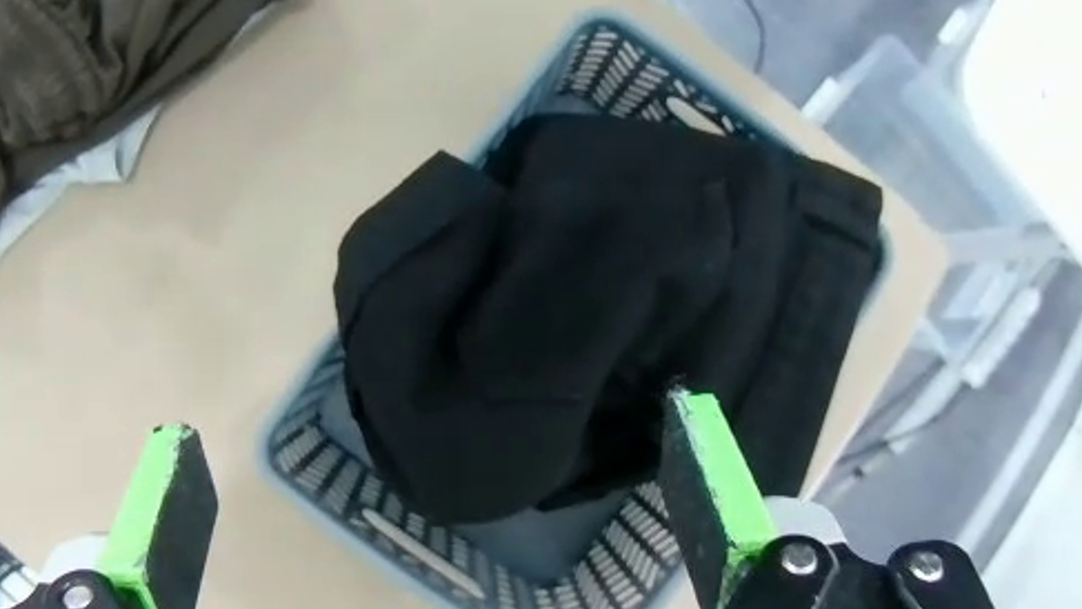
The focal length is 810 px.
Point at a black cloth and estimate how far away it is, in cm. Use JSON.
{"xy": [525, 303], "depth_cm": 35.7}
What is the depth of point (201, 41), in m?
0.475
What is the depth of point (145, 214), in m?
0.512
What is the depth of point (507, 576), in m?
0.485
